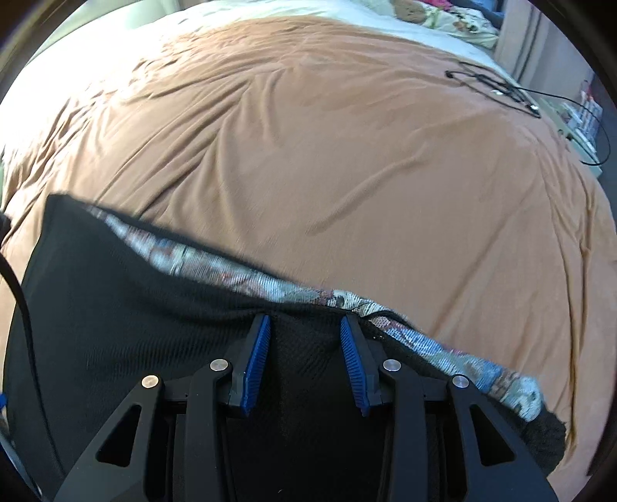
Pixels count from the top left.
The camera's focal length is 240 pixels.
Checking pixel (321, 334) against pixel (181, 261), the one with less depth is pixel (321, 334).
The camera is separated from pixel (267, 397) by 95 mm.
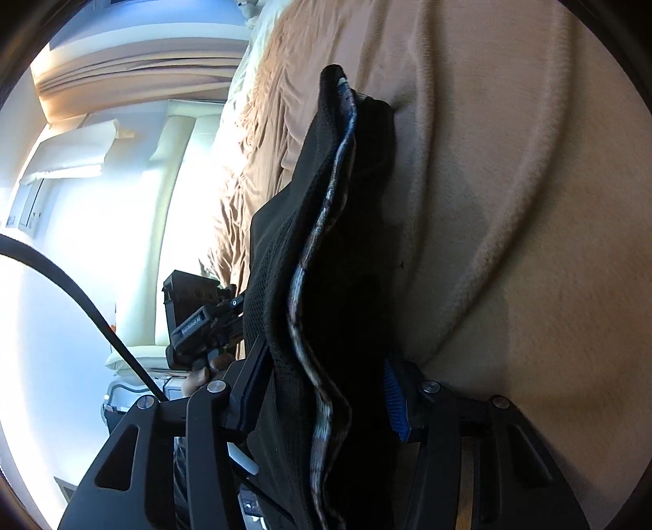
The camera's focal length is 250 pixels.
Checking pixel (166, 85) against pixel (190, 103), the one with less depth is pixel (166, 85).
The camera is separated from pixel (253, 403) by 79 mm.
